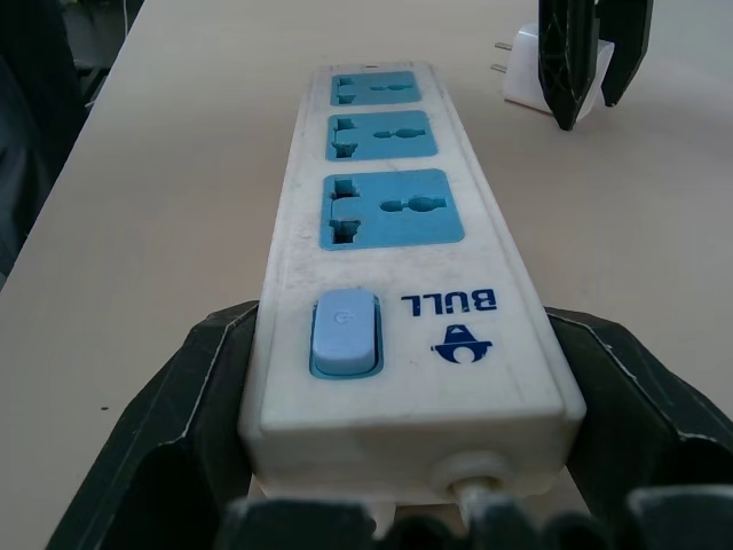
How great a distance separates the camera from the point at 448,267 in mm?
90

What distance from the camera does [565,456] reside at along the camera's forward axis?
0.237ft

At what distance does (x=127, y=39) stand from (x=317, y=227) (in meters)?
0.31

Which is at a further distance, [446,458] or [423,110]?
[423,110]

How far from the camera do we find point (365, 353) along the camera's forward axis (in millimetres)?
71

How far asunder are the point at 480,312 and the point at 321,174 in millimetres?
62

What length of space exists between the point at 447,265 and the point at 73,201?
163 millimetres

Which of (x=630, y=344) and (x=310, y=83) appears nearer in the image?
(x=630, y=344)

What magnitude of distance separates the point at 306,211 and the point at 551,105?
0.17 metres

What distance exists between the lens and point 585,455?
0.07 meters

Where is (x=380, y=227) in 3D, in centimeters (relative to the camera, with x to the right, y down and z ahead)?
(0.5, -1.1, 10.2)

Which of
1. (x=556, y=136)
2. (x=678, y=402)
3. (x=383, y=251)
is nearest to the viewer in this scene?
(x=678, y=402)

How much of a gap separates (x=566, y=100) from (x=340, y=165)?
0.477 feet

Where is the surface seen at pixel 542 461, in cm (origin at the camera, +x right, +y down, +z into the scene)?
(2.9, 3.0, 7.2)

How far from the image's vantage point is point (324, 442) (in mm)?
68

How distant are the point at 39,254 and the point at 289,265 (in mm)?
117

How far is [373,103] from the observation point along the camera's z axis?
0.15 m

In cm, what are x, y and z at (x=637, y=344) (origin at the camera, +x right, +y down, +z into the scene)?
(4.3, 1.1, 6.9)

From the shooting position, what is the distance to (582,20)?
18.9 cm

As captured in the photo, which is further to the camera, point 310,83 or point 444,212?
point 310,83

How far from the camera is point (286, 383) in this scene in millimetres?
71

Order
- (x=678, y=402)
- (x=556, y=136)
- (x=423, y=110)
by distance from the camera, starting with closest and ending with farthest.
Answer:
(x=678, y=402) → (x=423, y=110) → (x=556, y=136)

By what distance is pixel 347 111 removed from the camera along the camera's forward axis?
0.495ft
